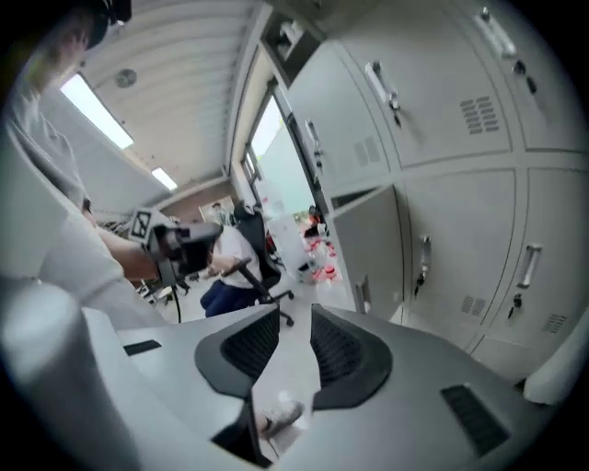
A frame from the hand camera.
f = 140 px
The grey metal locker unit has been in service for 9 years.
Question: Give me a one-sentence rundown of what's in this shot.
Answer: A fisheye view from a gripper with black ridged fingers shows a room with light grey metal lockers on the right, a person in a light top at the left holding a black device, and someone by an office chair in the background.

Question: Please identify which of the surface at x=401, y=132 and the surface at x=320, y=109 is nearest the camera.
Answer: surface at x=401, y=132

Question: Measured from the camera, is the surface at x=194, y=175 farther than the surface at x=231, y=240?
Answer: Yes

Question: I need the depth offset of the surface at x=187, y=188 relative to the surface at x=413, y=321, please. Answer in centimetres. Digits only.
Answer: 316.1

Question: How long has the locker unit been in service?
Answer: 9 years

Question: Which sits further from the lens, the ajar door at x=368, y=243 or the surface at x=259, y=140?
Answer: surface at x=259, y=140

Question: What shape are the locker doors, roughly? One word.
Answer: Rectangular

